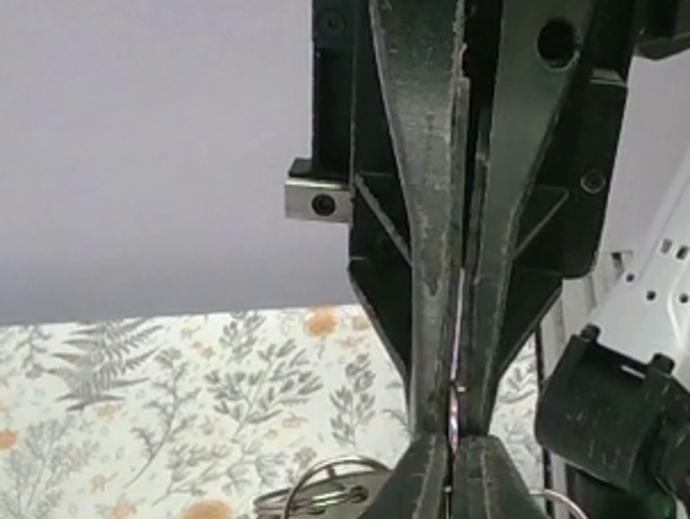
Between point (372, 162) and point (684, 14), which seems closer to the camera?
point (372, 162)

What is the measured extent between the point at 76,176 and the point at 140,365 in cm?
18.1

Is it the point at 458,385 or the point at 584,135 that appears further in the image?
the point at 584,135

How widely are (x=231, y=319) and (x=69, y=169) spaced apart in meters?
0.194

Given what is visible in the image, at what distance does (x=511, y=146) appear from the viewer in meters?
0.163

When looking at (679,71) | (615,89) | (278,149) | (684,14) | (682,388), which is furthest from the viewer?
(278,149)

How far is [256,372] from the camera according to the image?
760mm

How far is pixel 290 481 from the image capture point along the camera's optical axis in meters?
0.649

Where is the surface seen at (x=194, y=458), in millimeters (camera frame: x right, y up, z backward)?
(-114, -153, -689)

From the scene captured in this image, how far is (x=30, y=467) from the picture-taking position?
0.713 m

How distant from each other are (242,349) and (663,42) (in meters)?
0.552

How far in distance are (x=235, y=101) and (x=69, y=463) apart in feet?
1.060

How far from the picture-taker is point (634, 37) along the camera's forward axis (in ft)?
0.662

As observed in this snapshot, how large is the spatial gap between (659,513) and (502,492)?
1.498ft

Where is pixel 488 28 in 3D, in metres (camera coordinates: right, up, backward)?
(0.028, 0.044, -0.171)

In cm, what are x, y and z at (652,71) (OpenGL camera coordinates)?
(25.5, 15.6, -72.4)

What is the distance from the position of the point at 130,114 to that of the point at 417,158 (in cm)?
67.1

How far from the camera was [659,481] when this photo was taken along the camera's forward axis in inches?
18.39

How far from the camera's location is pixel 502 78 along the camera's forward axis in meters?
0.166

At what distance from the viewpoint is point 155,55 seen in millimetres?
765

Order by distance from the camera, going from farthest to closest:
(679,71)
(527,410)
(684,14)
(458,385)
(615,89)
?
(679,71), (527,410), (684,14), (615,89), (458,385)

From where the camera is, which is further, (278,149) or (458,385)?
(278,149)

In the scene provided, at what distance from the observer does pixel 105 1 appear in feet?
2.443
